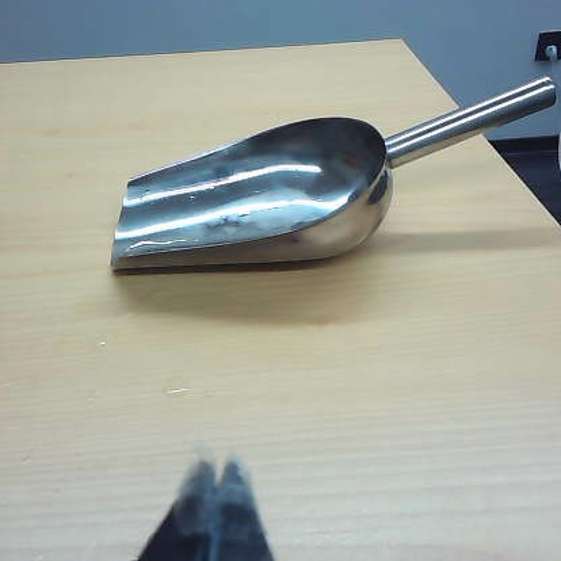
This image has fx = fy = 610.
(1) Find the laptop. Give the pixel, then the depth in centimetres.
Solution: I can't answer that: there isn't a laptop in the photo.
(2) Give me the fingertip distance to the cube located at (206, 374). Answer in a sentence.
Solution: I'd need a view that shows the cube, and this one doesn't.
